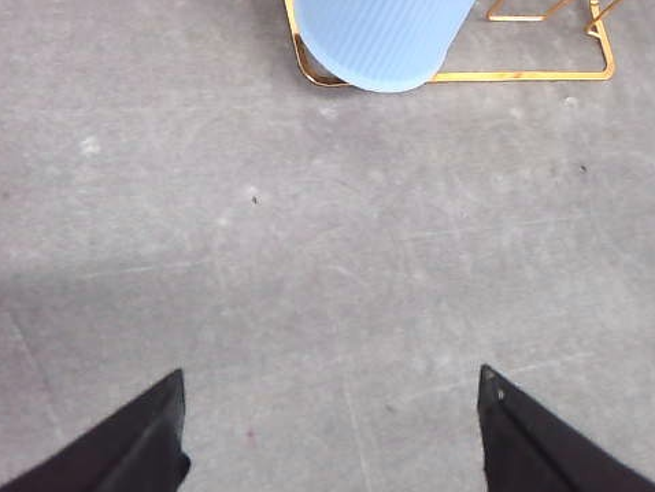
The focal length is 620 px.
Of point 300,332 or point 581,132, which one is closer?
point 300,332

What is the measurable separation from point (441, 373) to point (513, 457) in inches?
8.62

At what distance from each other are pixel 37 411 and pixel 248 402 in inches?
3.37

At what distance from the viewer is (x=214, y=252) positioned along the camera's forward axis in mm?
298

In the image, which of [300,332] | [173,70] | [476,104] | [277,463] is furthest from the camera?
[476,104]

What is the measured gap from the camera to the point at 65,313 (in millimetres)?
268

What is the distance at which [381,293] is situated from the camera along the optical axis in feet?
1.052

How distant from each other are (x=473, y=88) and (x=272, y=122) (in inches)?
5.35

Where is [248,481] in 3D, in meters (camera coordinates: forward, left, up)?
(0.271, 0.034, -0.102)

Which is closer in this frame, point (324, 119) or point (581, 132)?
point (324, 119)

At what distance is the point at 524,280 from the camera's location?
0.353 meters

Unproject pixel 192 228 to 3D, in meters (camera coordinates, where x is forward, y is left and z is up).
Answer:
(0.298, 0.065, 0.009)

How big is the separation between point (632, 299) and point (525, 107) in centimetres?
13.5

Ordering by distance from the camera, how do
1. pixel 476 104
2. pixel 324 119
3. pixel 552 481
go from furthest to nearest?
pixel 476 104 → pixel 324 119 → pixel 552 481

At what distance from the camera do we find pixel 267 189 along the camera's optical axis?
0.318 m

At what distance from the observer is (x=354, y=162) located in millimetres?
340

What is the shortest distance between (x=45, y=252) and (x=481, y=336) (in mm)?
218

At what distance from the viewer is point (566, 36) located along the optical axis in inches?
16.89

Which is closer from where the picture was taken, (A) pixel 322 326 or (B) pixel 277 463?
(B) pixel 277 463

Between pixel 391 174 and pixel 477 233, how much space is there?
0.196 feet

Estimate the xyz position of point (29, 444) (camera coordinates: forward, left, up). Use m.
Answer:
(0.249, 0.117, -0.078)

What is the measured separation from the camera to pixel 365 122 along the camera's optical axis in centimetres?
35.1

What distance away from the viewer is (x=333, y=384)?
29.7 centimetres
